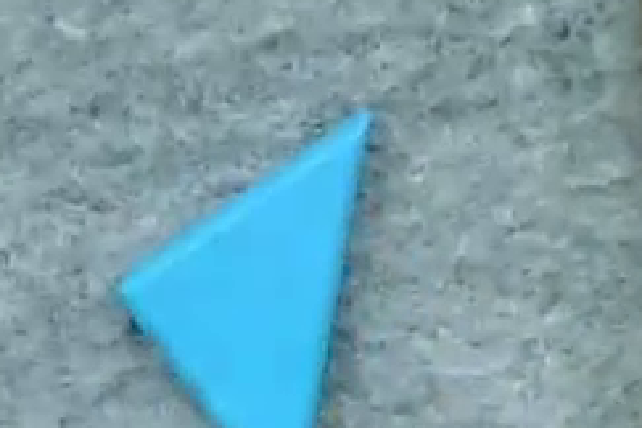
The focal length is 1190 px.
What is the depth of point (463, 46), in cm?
13.2
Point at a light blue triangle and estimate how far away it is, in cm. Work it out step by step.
Location: (236, 299)
Opposite edges: (127, 276), (335, 314)
Apparent size = √((335 − 127)² + (314 − 276)²) = 211 px
Physical size ≈ 2.4 cm
Depth = focal length × physical size / apparent size = 1190 × 2.4 / 211 = 13.5 cm
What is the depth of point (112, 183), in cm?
13.8
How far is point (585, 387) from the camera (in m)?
0.142
